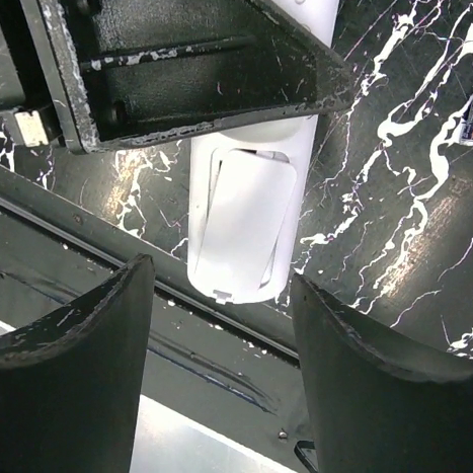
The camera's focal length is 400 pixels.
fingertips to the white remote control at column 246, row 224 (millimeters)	25
